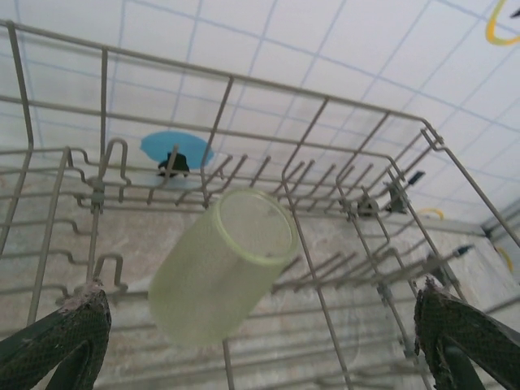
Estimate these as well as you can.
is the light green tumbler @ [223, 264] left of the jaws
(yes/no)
yes

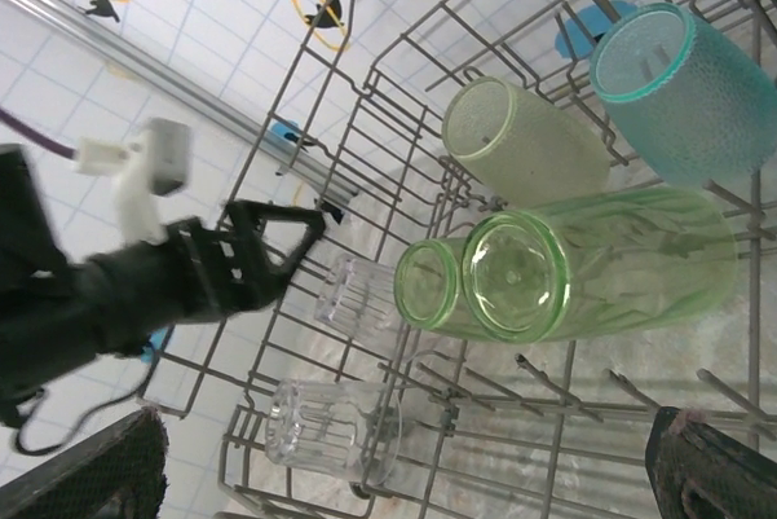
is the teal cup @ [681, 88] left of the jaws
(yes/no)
no

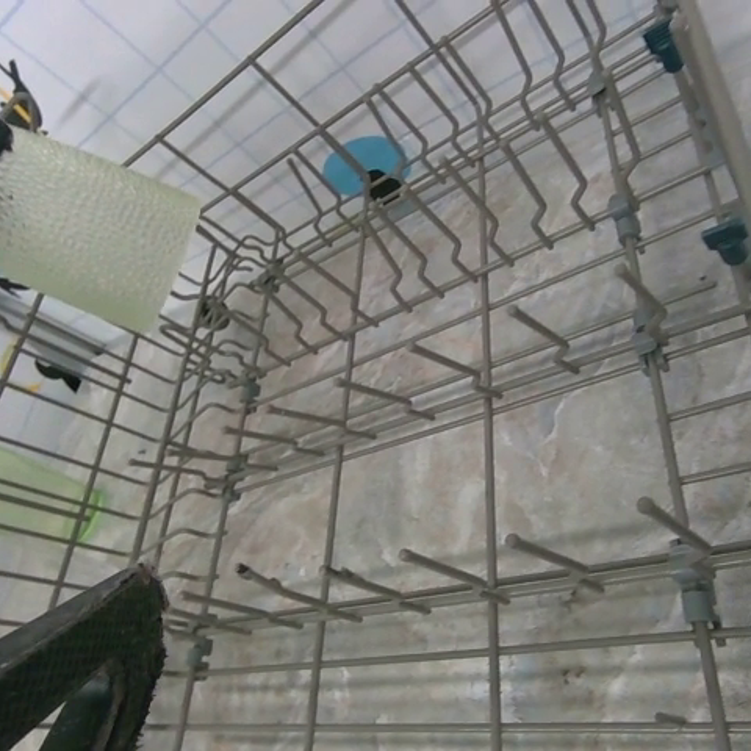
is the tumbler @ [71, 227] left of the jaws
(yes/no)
yes

